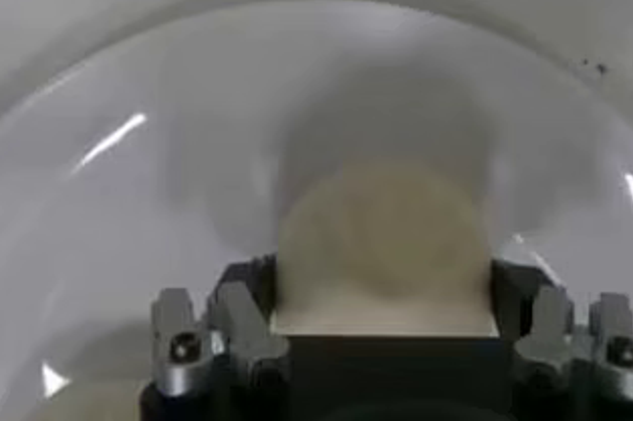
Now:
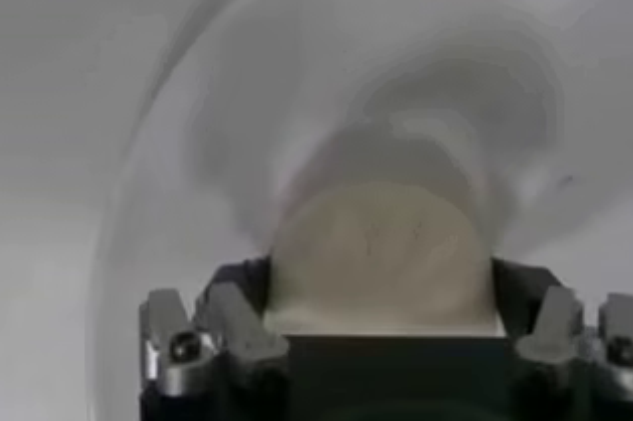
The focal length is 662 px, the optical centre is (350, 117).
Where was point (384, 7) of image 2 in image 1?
[56, 194]
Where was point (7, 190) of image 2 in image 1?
out of view
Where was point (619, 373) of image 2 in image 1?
on the gripper
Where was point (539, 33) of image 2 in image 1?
[220, 171]
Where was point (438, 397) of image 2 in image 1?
on the gripper
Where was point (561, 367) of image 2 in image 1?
on the gripper
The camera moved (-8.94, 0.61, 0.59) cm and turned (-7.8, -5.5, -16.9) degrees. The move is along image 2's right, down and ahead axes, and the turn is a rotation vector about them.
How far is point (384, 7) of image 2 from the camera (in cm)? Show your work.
Match in image 1: (56, 194)
Lens distortion: small
Without the rotation = (56, 194) rotated by (7.8, 5.5, 16.9) degrees = (132, 27)
Shift in x = 132 − 384 = -252 px
Pixels from centre = 132 − 350 = -218 px
Depth = (focal length × move right − pixels from centre × move ahead) ÷ shift = (662 × (-8.94) − (-218) × 0.59) ÷ (-252) = (-5918.28 − (-128.62)) ÷ (-252) = -5789.66 ÷ (-252) = 23.0 cm
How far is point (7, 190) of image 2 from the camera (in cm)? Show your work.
Match in image 1: out of view, so can't triangulate
Estimated depth ≈ 23.9 cm
